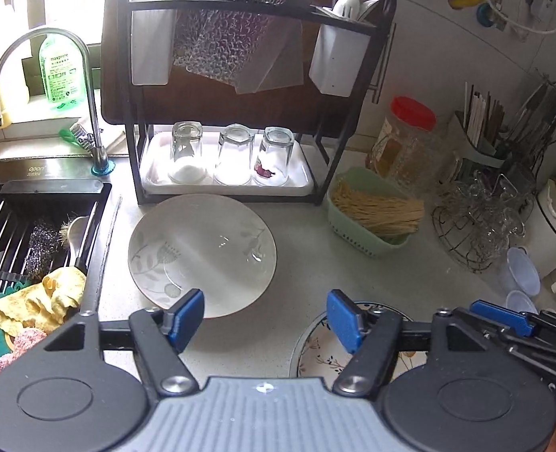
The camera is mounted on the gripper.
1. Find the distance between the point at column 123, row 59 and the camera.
Around 9.9in
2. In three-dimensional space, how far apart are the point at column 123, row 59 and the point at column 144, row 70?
Around 1.2in
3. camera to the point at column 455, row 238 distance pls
Around 20.7in
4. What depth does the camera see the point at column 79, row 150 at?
Around 18.3in
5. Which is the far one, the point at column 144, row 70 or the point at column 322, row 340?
The point at column 322, row 340
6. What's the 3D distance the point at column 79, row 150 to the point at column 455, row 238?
Around 29.6in
